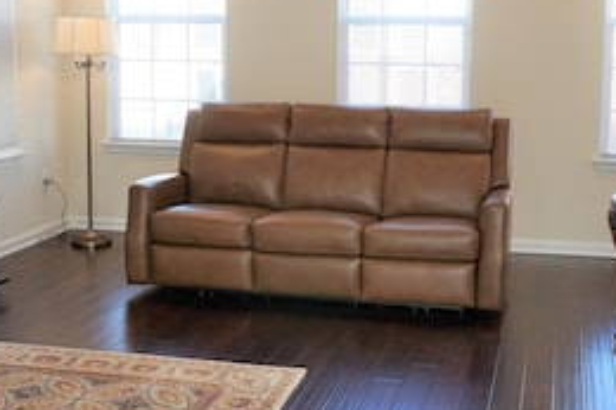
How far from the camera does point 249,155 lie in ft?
18.4

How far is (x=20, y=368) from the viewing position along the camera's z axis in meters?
4.17

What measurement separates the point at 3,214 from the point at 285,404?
3147mm

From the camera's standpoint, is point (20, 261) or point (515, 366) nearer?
point (515, 366)

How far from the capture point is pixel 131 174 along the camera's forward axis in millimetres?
6922

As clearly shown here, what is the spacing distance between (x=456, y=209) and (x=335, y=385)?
1572 millimetres

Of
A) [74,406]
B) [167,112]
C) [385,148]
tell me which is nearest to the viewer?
[74,406]

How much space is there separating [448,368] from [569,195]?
93.7 inches

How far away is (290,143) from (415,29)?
1322mm

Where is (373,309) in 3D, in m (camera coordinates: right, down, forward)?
(0.34, 0.54, 5.09)

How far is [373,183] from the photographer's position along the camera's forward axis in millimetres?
5372

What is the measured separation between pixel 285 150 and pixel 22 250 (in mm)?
1984

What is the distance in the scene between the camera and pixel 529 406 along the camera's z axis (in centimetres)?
377

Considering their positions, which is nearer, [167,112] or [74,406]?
[74,406]

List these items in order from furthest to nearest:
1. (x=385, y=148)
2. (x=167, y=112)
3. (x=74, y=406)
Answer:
(x=167, y=112) → (x=385, y=148) → (x=74, y=406)

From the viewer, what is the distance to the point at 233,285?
5.10 m

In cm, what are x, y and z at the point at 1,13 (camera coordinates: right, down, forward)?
(-192, -120, 611)

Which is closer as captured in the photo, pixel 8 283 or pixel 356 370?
pixel 356 370

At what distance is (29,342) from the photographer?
4.53 metres

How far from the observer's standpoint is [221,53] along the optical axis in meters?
6.65

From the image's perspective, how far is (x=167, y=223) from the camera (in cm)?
515

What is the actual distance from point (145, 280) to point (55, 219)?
1.90 metres

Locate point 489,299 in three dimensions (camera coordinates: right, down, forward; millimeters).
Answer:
(897, 466, 4778)
